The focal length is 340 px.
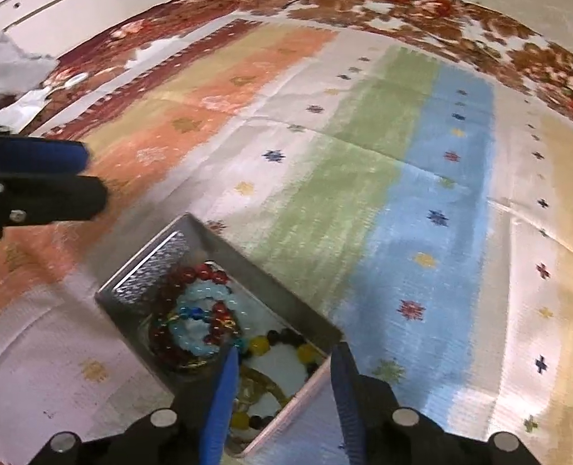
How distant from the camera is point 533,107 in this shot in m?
0.537

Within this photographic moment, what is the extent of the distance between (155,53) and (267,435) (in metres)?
0.723

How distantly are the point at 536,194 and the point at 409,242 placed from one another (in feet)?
0.758

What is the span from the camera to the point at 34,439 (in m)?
0.146

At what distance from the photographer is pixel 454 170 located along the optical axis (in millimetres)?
379

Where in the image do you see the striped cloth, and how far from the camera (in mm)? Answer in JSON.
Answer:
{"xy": [426, 190], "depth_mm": 355}

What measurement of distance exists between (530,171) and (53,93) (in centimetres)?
79.6

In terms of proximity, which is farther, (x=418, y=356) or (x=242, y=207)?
(x=242, y=207)

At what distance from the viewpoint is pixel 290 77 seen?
509mm

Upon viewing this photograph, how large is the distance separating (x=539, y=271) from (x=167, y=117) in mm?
499

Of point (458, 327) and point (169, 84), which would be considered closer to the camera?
point (458, 327)

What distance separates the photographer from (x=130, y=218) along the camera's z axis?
1.035ft

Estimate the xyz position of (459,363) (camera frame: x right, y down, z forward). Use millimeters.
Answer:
(134, 97, 225)

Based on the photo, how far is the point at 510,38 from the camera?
2.295 feet

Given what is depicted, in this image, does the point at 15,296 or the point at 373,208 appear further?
the point at 373,208

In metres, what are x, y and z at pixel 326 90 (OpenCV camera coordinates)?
(0.059, -0.215, 0.484)

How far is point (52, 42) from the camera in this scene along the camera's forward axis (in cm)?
66.1

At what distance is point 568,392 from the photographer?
8.06 inches

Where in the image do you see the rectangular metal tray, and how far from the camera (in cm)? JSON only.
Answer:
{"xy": [153, 268], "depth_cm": 23.4}
